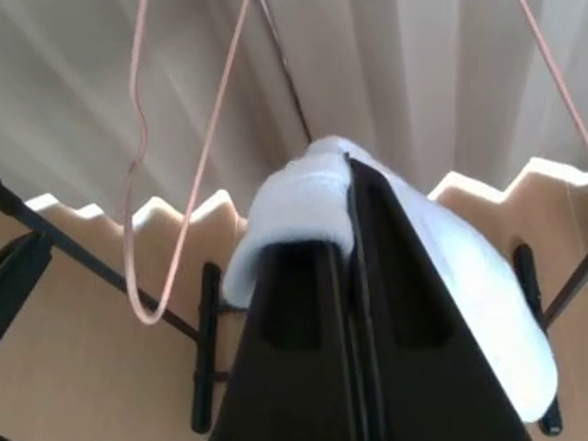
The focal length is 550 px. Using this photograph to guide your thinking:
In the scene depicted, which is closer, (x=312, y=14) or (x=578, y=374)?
(x=312, y=14)

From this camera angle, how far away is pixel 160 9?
2.785 ft

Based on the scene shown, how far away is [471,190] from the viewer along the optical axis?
1370mm

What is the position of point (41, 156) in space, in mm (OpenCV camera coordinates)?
(-582, -147, 1256)

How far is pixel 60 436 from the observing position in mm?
1355

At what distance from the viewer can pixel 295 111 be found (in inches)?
41.00

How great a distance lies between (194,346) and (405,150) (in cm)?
69.9

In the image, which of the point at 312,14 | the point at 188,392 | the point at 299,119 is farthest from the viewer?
the point at 188,392

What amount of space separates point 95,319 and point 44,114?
60.6cm

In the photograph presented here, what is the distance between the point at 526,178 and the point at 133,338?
1.074 m

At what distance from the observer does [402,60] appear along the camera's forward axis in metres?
0.938

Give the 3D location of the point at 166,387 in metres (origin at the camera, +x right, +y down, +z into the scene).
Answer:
(-0.308, 0.405, 1.343)

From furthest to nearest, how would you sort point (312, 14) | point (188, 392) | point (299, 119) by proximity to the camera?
point (188, 392)
point (299, 119)
point (312, 14)

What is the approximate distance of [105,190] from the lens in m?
1.418

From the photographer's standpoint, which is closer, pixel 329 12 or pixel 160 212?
pixel 329 12

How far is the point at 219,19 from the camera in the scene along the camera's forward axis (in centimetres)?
87.7

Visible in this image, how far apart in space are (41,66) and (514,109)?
0.883 meters

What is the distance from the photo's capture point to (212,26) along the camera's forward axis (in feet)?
2.937

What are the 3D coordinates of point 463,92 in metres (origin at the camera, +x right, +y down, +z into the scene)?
(0.335, -0.253, 1.074)

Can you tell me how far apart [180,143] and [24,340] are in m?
0.756

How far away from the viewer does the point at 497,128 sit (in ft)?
3.669

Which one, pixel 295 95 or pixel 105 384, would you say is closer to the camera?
pixel 295 95

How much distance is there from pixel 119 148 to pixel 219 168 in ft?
0.743
